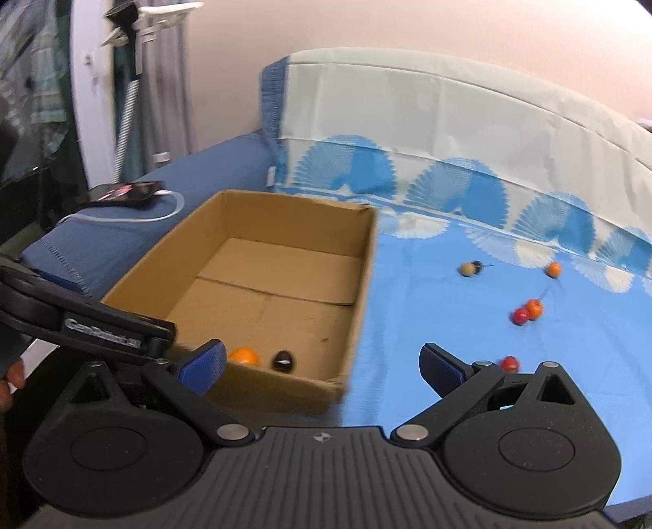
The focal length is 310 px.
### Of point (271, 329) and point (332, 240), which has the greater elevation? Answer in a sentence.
Of point (271, 329) and point (332, 240), point (332, 240) is higher.

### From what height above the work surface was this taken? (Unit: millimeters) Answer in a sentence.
The camera is 347 millimeters above the work surface.

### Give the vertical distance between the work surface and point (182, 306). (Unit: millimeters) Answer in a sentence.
Relative to the work surface, the height of point (182, 306) is 38 millimeters.

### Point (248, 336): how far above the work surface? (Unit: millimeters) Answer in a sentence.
Relative to the work surface, the height of point (248, 336) is 31 millimeters.

